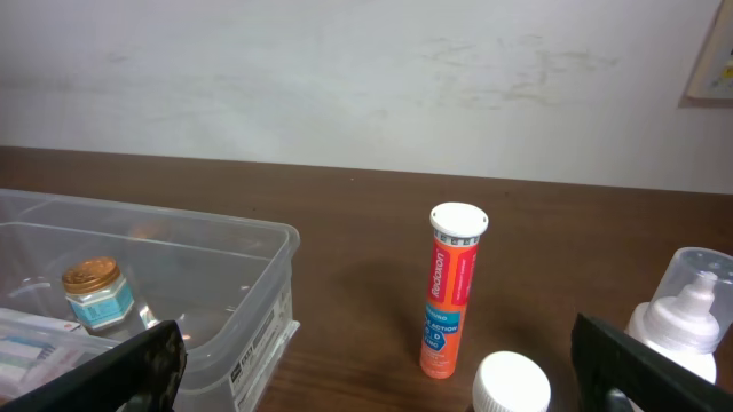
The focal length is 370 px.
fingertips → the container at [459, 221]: 14.0 centimetres.
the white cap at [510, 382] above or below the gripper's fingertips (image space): Below.
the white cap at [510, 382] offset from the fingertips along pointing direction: 3.6 centimetres.
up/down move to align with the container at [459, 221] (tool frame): 2.9 centimetres down.
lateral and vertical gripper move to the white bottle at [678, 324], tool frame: 15.5 centimetres to the right and 5.8 centimetres down.
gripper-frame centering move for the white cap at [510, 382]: 6.0 centimetres to the right and 5.8 centimetres down.
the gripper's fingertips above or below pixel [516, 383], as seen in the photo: Above.
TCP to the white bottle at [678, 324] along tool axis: 7.0 centimetres.
